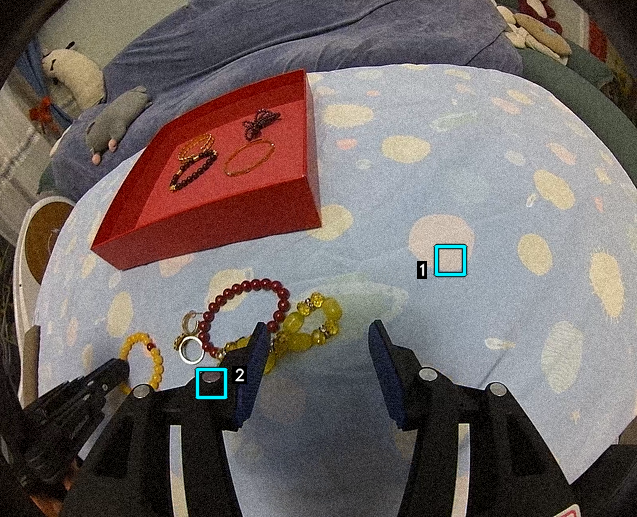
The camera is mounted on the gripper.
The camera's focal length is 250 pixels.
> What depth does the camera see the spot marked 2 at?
About 2.7 inches.
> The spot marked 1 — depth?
About 5.6 inches.
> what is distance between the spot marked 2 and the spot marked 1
It's about 5.8 inches.
